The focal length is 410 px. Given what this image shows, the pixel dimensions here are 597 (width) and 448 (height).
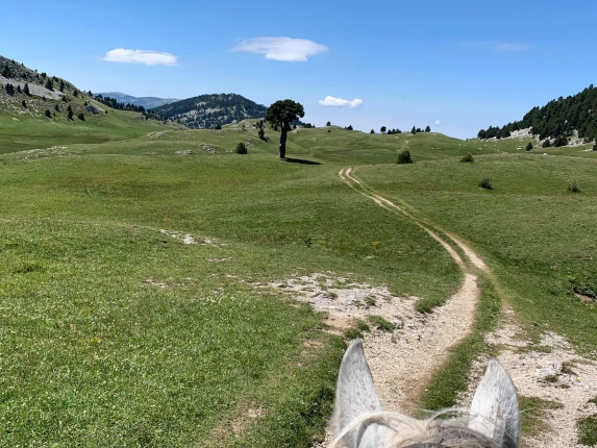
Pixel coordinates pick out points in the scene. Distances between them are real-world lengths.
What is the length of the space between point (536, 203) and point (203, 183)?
44.8 meters

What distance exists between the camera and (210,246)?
31767mm

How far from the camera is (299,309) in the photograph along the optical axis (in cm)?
1870

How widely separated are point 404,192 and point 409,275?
2994 centimetres

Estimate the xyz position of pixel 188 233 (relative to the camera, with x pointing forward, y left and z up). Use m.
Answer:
(35.41, 9.68, -0.83)

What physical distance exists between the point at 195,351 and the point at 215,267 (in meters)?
12.2

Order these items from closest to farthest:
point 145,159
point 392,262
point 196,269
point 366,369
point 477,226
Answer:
point 366,369
point 196,269
point 392,262
point 477,226
point 145,159

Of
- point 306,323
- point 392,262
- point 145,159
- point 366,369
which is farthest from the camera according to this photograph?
point 145,159

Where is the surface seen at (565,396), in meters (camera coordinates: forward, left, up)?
(13.62, -8.50, -5.48)

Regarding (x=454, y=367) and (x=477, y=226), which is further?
(x=477, y=226)

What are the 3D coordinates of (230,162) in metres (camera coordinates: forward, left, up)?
(76.49, 12.91, 11.82)

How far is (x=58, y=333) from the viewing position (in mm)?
12736

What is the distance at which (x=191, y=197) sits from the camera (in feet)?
180

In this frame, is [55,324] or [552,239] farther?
[552,239]

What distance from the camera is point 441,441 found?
2364mm

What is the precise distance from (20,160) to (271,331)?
6801 cm

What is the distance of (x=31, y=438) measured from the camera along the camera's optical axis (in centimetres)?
833

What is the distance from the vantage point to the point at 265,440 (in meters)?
9.82

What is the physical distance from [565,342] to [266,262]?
17.1 meters

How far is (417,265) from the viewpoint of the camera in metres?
32.8

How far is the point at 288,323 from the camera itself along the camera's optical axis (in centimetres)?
1678

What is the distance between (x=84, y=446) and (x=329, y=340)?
9179 mm

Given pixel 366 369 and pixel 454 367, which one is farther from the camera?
pixel 454 367
